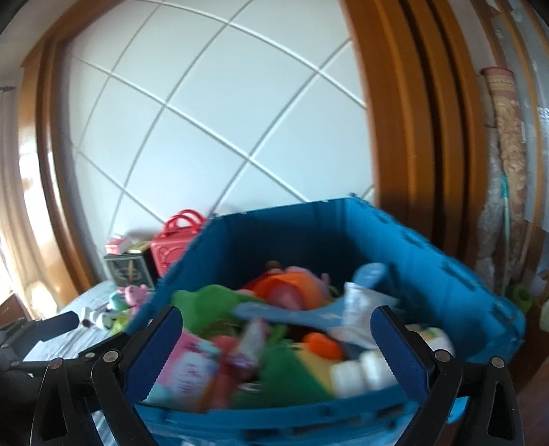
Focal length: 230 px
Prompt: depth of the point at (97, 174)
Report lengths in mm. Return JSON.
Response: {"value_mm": 859}

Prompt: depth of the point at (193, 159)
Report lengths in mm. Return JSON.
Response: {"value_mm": 821}

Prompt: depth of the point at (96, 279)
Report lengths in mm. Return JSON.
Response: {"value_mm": 1002}

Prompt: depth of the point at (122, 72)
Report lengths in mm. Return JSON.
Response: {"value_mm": 702}

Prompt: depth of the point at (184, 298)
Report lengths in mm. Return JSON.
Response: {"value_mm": 301}

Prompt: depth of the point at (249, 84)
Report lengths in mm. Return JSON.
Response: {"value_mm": 721}

